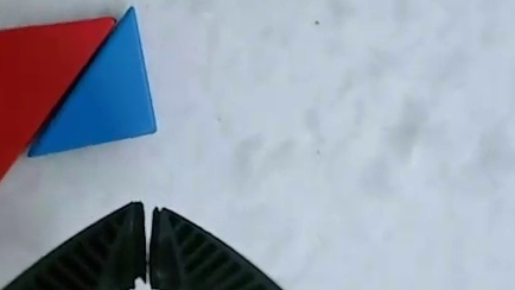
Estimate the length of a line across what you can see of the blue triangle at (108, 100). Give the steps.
Physical size ≈ 3.3 cm
Edges: (78, 80), (153, 132)
Size in the image = √((153 − 78)² + (132 − 80)²) = 91 px
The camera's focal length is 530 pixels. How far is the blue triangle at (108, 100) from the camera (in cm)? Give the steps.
Distance = focal length × physical size / size in the image = 530 × 3.3 / 91 = 19.2 cm
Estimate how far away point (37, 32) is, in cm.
18.9
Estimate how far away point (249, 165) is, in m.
0.221
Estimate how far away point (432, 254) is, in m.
0.239
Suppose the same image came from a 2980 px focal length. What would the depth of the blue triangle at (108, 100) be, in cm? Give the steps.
Distance = focal length × physical size / size in the image = 2980 × 3.3 / 91 = 108.1 cm
